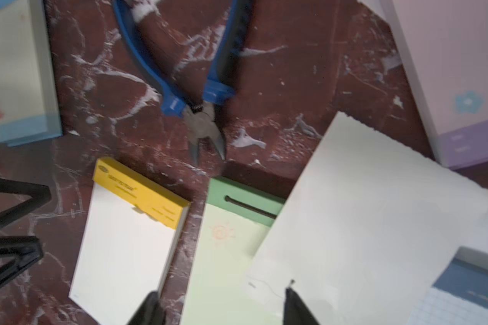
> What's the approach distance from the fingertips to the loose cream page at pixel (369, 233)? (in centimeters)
Around 6.0 cm
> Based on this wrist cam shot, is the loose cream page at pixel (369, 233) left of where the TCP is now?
No
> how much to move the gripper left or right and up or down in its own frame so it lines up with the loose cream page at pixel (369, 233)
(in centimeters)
Right 8.9 cm and down 2.1 cm
